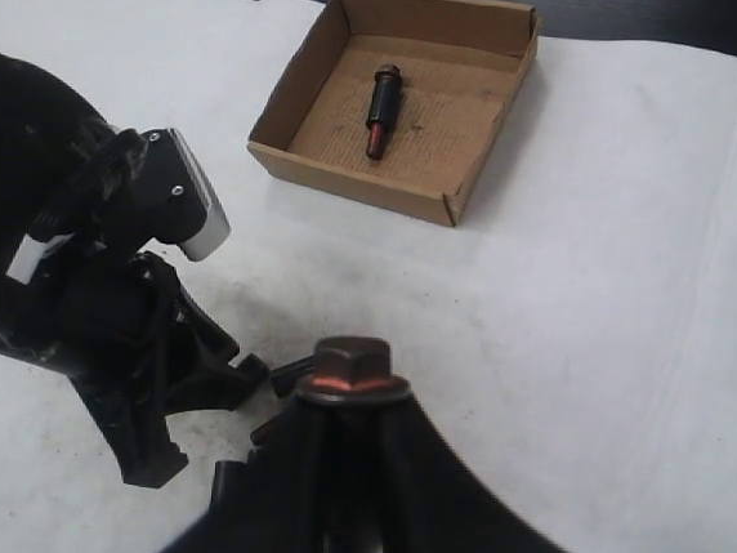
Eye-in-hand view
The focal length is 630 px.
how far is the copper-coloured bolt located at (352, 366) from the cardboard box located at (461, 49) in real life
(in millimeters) 412 millimeters.
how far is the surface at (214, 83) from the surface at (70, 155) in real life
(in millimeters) 306 millimeters.
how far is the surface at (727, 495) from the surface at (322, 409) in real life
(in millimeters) 285 millimeters.
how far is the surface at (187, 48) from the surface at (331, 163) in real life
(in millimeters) 202 millimeters.
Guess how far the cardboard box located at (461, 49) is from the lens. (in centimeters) 46.7 centimeters.
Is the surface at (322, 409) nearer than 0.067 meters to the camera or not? No.
